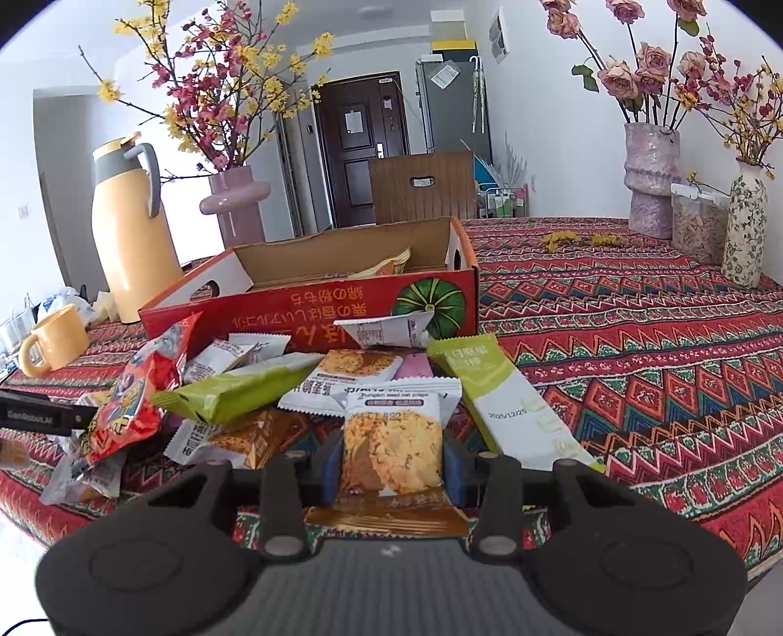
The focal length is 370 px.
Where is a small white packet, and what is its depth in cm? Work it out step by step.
Pixel: (406, 329)
Edge pixels: (344, 329), (426, 329)
Apparent span = 426 − 344 = 82 px
Actual span ≈ 5.4 cm
Distance from the camera = focal length × actual span / apparent span = 370 × 5.4 / 82 = 24.4 cm
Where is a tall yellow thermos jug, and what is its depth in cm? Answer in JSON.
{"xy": [134, 243], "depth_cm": 45.1}
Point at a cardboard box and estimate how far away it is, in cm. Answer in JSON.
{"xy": [313, 270], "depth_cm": 50.5}
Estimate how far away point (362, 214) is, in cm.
473.5
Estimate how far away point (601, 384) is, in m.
0.23
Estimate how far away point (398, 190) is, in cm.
126.8
